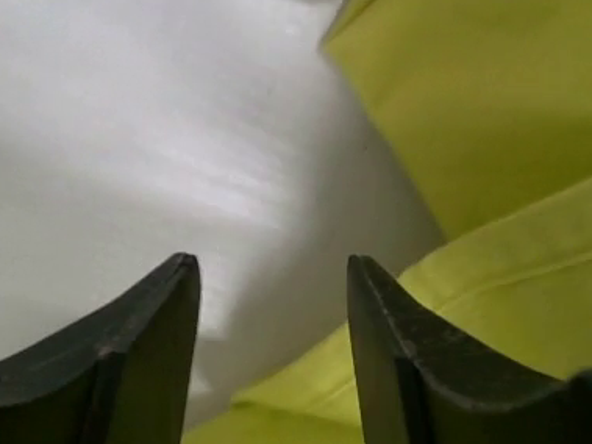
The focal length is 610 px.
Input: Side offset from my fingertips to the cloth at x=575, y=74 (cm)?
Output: 7.9 to the right
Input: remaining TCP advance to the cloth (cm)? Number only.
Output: 4.5
